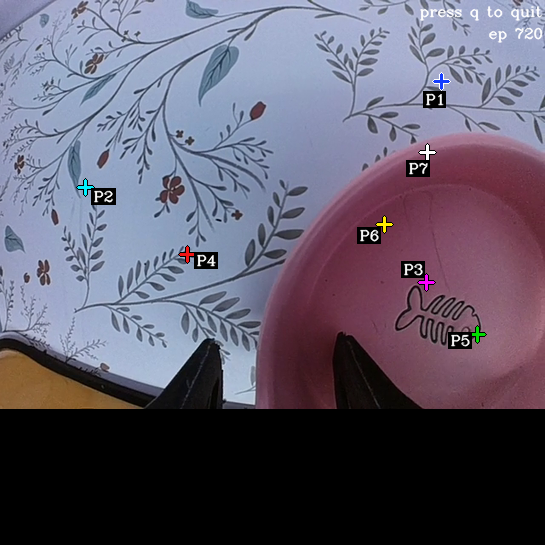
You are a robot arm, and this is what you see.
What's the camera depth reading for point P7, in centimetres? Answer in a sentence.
The depth at point P7 is 9.7 cm.
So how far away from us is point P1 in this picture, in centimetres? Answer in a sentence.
Seen from the camera, point P1 lies at a depth of 10.6 cm.
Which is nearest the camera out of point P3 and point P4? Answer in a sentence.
Of point P3 and point P4, the one in front from the camera's view is point P3.
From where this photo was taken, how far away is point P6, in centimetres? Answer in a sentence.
From the viewpoint of this photo, point P6 is 9.7 cm away.
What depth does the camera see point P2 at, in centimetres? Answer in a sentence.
The camera is separated from point P2 by 13.3 cm.
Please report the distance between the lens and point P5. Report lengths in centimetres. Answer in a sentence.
The camera sees point P5 at a depth of 8.6 cm.
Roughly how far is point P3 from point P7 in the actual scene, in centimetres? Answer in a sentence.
The straight-line distance between point P3 and point P7 is 4.8 cm.
